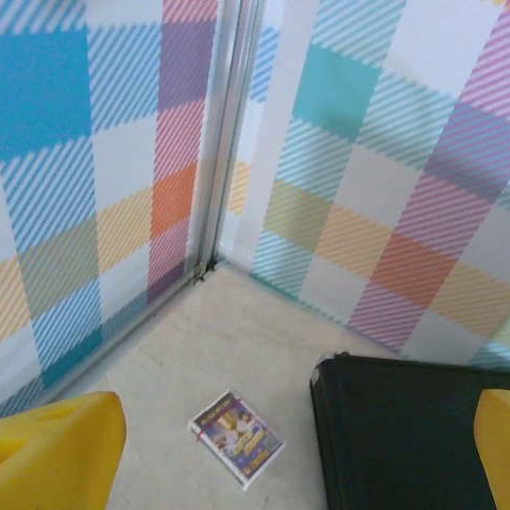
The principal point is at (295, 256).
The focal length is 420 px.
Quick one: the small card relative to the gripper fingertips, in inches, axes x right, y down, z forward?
(-2.4, 6.0, 13.3)
